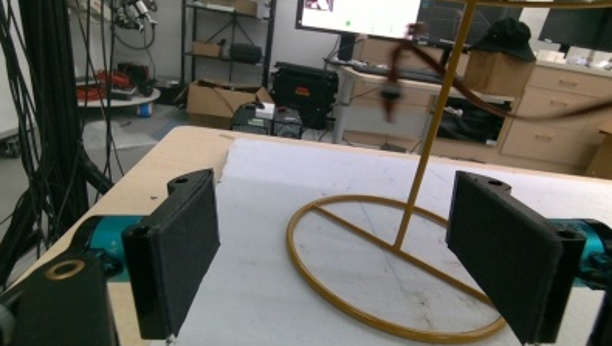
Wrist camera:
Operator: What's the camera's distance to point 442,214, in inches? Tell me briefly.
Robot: 13.0 inches.
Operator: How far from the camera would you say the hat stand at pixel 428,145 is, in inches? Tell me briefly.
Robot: Approximately 8.7 inches.
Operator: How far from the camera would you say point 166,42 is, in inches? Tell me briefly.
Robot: Maybe 118.4 inches.
